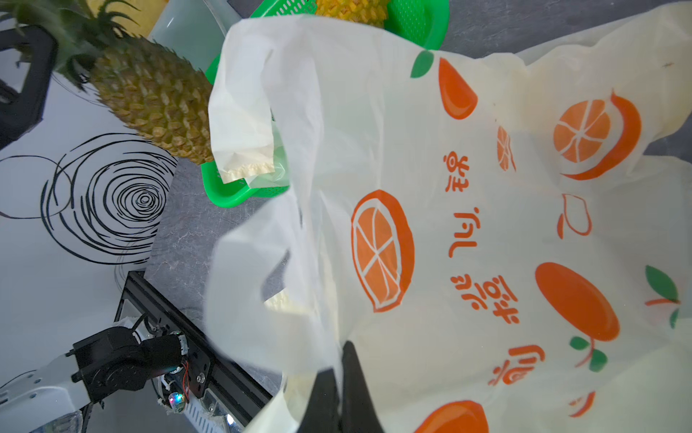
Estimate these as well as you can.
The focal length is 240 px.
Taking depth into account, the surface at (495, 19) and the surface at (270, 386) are 552 millimetres apart.
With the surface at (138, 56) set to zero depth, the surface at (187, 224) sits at 315 millimetres.
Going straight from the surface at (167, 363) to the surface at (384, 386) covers 493 millimetres.
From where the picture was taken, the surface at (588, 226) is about 208 millimetres away.
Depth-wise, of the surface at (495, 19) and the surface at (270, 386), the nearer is the surface at (495, 19).
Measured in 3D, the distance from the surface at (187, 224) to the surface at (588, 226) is 654 millimetres.
